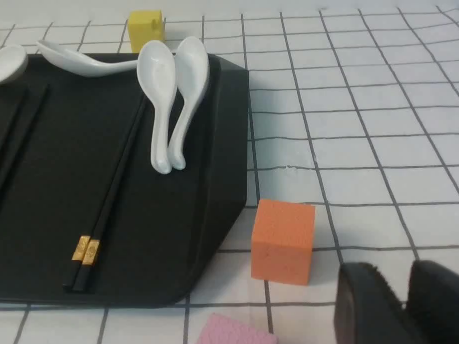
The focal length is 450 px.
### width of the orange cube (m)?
About 0.035m, judging by the image.

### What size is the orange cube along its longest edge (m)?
Somewhere around 0.050m.

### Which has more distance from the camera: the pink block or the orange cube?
The orange cube lies farther out.

